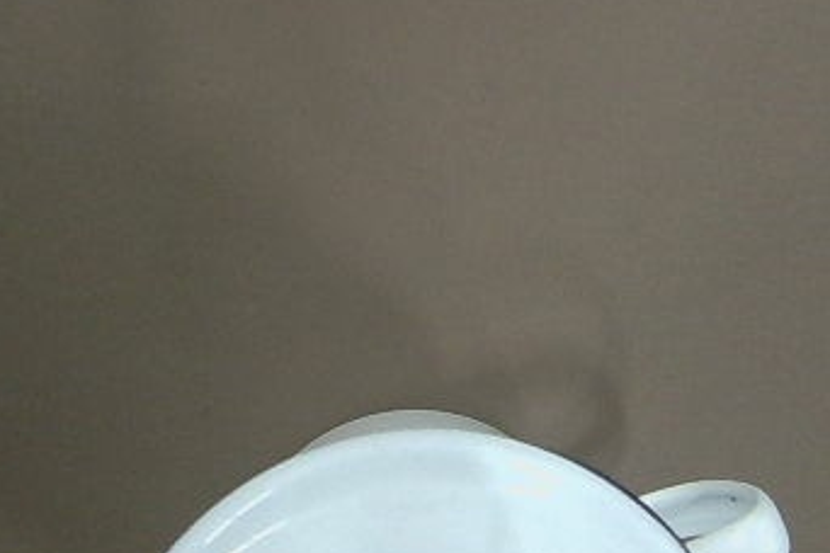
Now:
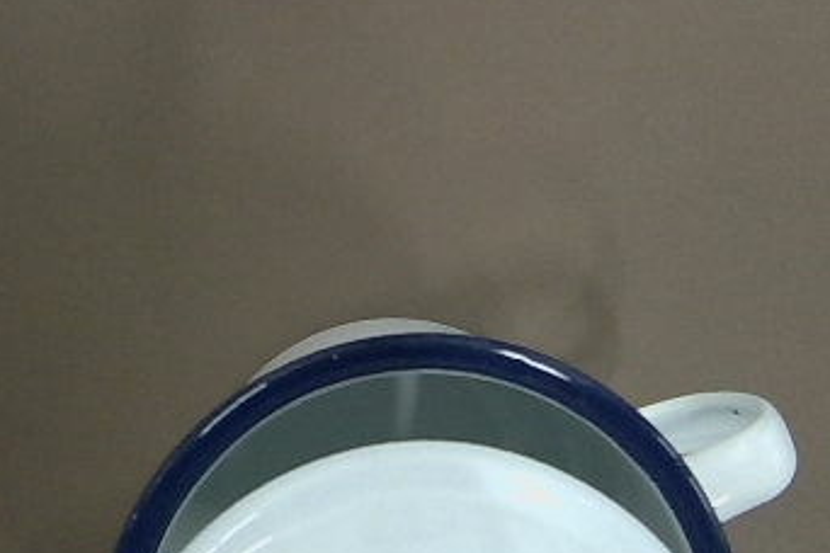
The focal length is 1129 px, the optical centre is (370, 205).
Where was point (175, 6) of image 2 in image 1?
[213, 119]
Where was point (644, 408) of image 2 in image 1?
[648, 494]
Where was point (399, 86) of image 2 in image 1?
[420, 193]
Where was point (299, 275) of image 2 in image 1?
[327, 370]
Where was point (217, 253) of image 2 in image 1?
[250, 350]
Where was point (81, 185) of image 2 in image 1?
[123, 286]
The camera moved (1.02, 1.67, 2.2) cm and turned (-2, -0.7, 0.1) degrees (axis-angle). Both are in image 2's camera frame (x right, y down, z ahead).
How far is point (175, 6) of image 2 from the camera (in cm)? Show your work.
In image 1: (213, 119)
Lens distortion: small
With the camera's turn undone = (213, 119) rotated by (2, 0.7, -0.1) degrees = (226, 80)
Disparity in y = 80 − 6 = 74 px
Pixels from centre = 80 − 205 = -125 px
Depth = (focal length × move down − pixels from centre × move ahead) / disparity = (1129 × 1.67 − (-125) × 2.2) / 74 = (1885.43 − (-275)) / 74 = 2160.43 / 74 = 29.2 cm
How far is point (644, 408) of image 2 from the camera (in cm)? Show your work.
In image 1: (648, 494)
Lens distortion: small
With the camera's turn undone = (648, 494) rotated by (2, 0.7, -0.1) degrees = (661, 453)
Disparity in y = 453 − 408 = 45 px
Pixels from centre = 453 − 205 = 248 px
Depth = (focal length × move down − pixels from centre × move ahead) / disparity = (1129 × 1.67 − 248 × 2.2) / 45 = (1885.43 − 545.6) / 45 = 1339.83 / 45 = 29.8 cm
